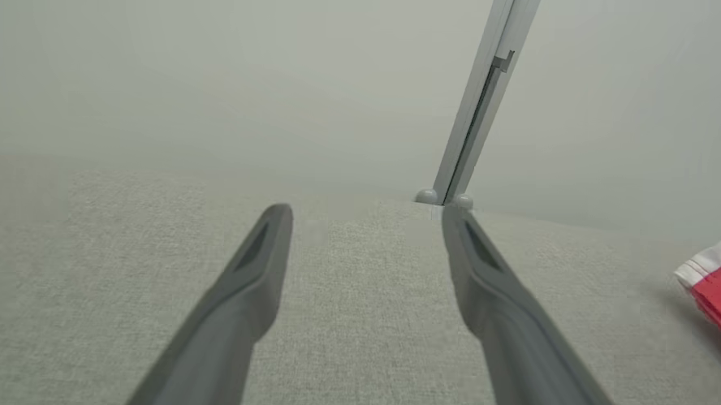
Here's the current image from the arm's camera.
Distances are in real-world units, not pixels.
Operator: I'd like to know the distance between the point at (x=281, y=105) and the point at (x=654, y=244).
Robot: 542 mm.
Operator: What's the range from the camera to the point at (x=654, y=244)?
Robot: 439 mm.
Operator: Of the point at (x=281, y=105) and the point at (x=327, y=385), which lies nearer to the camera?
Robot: The point at (x=327, y=385).
